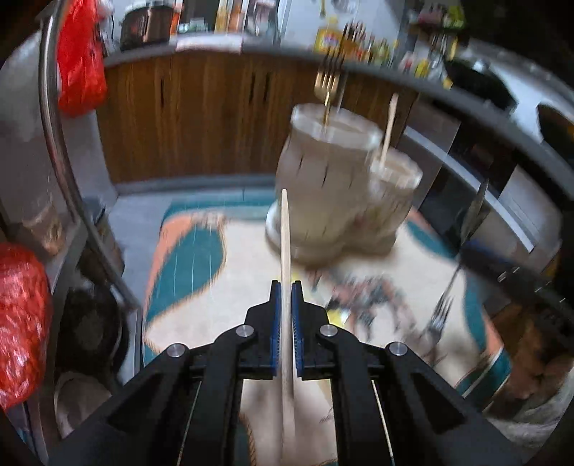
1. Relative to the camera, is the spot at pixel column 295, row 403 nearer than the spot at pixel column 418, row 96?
yes
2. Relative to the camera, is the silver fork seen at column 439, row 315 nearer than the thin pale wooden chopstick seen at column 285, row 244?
no
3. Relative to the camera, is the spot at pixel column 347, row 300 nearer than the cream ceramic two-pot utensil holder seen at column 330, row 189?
no
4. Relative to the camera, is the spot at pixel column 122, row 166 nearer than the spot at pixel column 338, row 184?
no
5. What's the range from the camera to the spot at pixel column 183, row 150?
939 millimeters.
